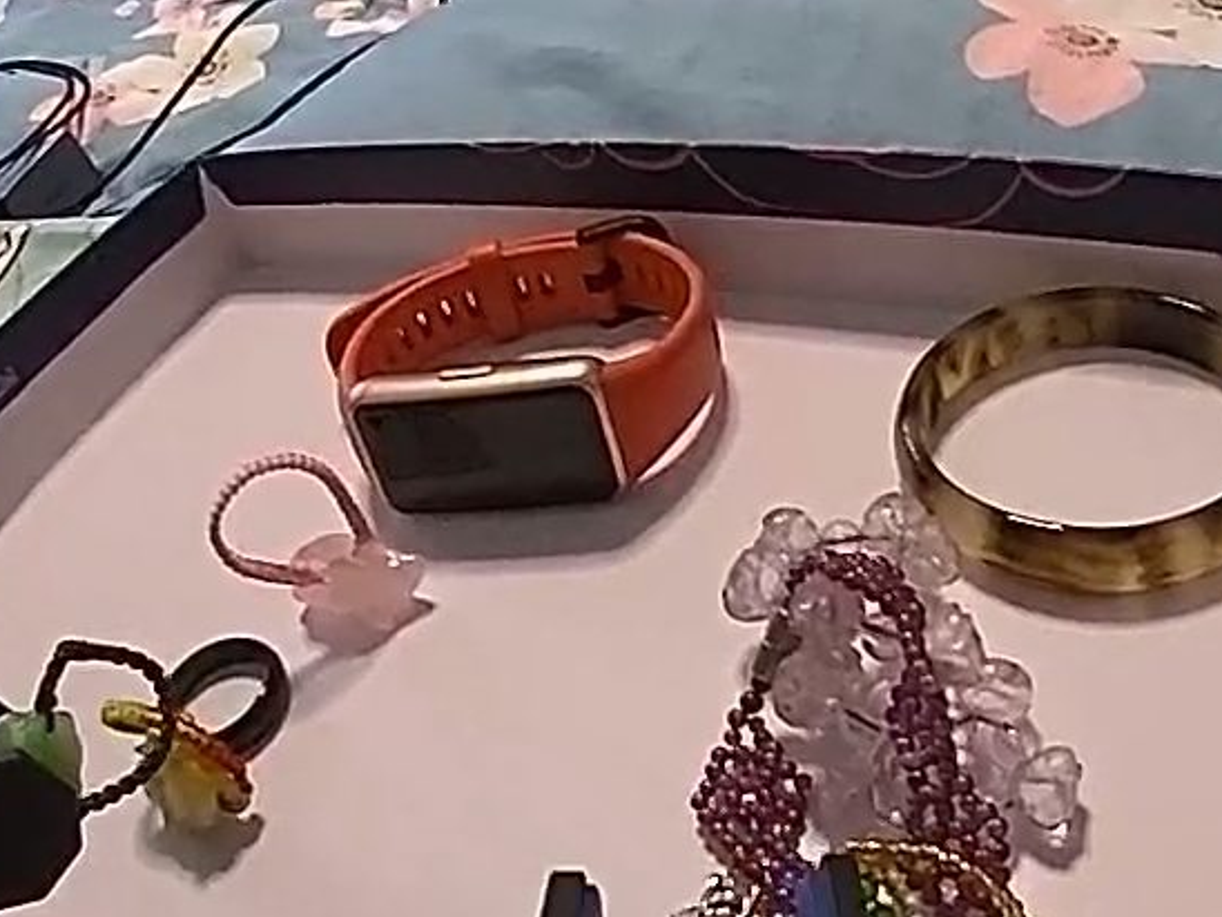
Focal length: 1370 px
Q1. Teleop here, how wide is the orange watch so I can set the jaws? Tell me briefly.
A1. The estimated width of the orange watch is 6.2 cm.

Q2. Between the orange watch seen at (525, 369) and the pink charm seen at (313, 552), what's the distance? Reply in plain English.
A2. Straight-line distance, the orange watch to the pink charm: 4.4 cm.

